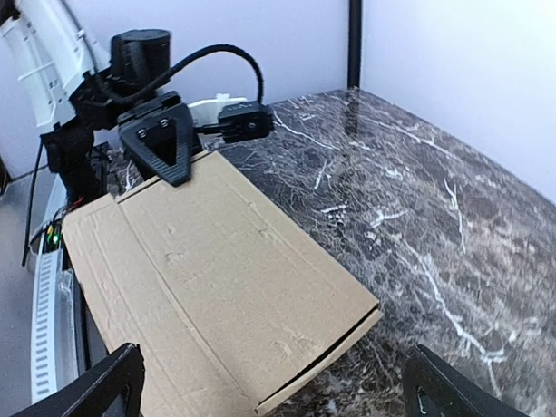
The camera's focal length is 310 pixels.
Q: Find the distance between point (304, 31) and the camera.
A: roughly 74.1 cm
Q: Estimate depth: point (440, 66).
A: roughly 60.1 cm
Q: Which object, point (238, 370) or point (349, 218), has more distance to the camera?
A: point (349, 218)
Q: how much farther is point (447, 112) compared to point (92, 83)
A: roughly 32.9 cm
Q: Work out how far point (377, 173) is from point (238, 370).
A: roughly 42.7 cm
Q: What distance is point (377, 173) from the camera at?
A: roughly 50.3 cm
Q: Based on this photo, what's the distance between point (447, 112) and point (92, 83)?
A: roughly 70.8 cm
